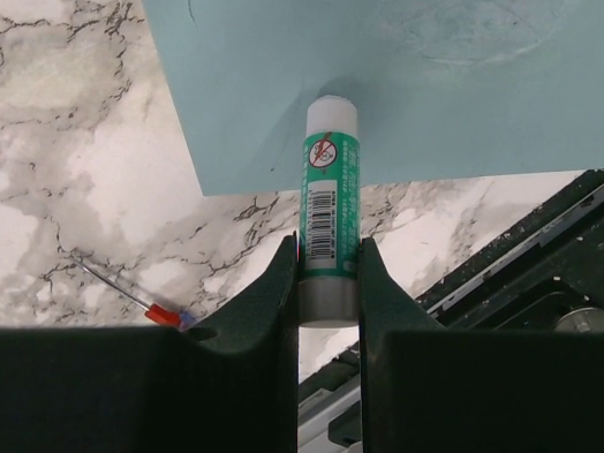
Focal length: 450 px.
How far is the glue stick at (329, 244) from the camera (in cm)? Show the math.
True size ≈ 7.4 cm
Edges: (328, 327), (331, 96)
Apparent size = √((331 − 328)² + (327 − 96)²) = 231 px
Depth = focal length × true size ÷ apparent size = 450 × 7.4 ÷ 231 = 14.4 cm
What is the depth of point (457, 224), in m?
0.21
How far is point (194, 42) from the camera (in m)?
0.16
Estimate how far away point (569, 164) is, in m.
0.19
